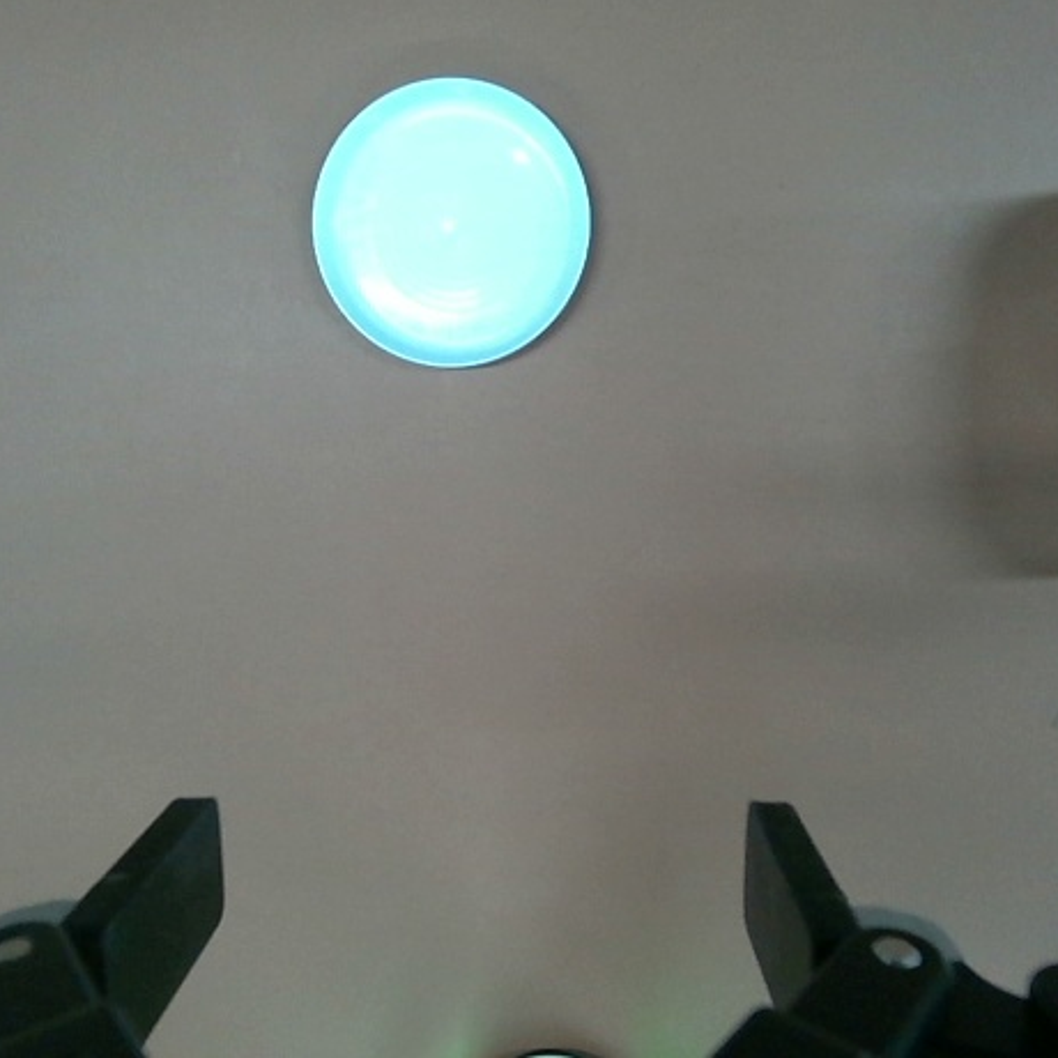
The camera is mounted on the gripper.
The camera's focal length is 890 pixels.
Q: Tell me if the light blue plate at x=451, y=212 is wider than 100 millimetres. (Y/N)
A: Y
